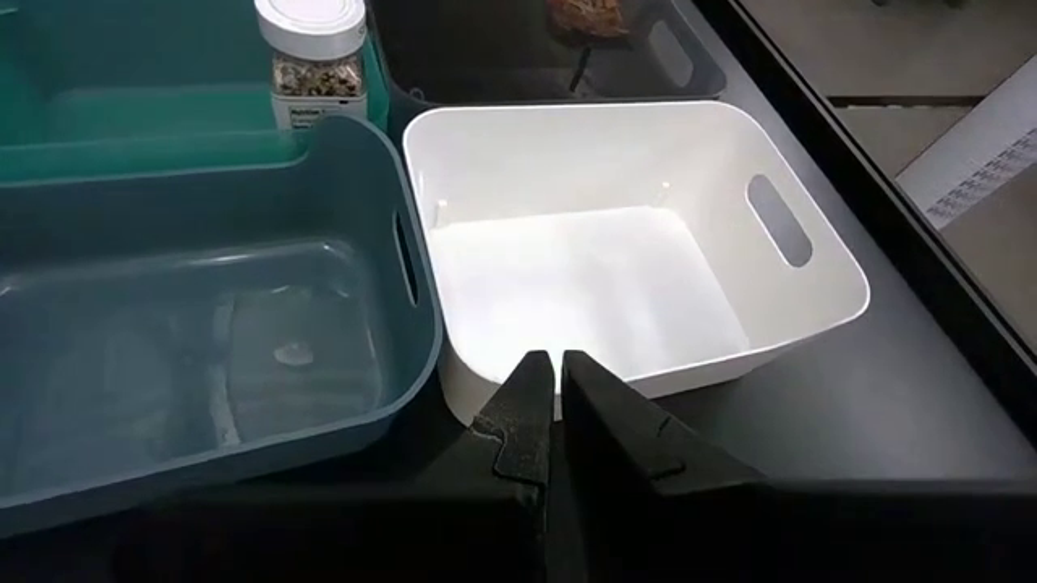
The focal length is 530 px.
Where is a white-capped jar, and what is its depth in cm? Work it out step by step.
Location: (315, 29)
Endpoints: (273, 64), (362, 64)
Apparent size = 362 − 273 = 89 px
Physical size ≈ 3.7 cm
Distance from the camera = focal length × physical size ÷ apparent size = 530 × 3.7 ÷ 89 = 22.0 cm
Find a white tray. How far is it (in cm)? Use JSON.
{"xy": [606, 251], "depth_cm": 32.0}
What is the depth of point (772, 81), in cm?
46.1
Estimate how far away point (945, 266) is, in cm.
36.0
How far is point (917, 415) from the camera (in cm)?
30.8
